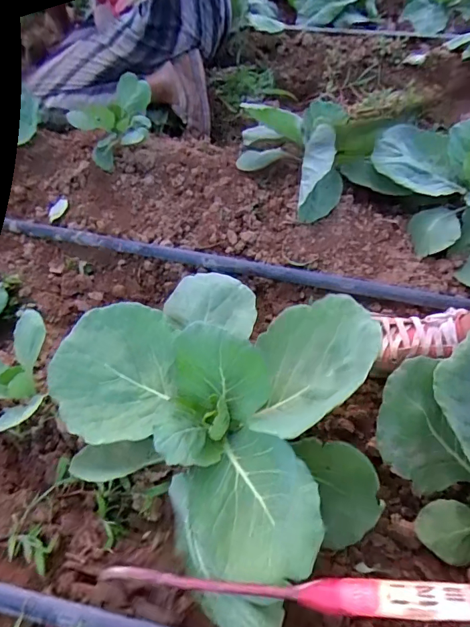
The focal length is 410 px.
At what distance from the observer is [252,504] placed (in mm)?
415

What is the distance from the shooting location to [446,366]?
43.8 cm

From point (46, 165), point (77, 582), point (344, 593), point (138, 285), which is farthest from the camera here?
point (46, 165)

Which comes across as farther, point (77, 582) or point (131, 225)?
point (131, 225)

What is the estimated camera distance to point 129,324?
512 mm

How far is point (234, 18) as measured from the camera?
119.7cm

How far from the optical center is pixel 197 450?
0.418 meters

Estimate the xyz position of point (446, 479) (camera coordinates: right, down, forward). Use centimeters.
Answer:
(23.4, 18.4, 45.8)

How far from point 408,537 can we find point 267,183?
586mm

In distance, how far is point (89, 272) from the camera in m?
0.703

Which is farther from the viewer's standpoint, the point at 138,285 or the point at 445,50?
the point at 445,50

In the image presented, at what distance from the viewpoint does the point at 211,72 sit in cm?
103.9

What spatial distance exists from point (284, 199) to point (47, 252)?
1.372ft

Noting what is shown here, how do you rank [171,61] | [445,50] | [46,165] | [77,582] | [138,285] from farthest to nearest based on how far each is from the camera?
[445,50] → [171,61] → [46,165] → [138,285] → [77,582]

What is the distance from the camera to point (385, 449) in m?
0.441

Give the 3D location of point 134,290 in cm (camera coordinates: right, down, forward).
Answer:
(-16.4, -3.8, 67.8)

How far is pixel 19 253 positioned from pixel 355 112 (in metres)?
0.869

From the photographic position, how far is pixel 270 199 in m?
0.736

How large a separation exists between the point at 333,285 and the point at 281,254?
107 millimetres

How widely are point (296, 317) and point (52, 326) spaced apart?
0.399 meters

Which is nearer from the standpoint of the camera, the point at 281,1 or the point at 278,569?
the point at 278,569

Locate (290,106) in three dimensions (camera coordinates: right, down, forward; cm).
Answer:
(15.6, -58.5, 117.0)

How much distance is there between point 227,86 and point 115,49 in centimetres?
27.7
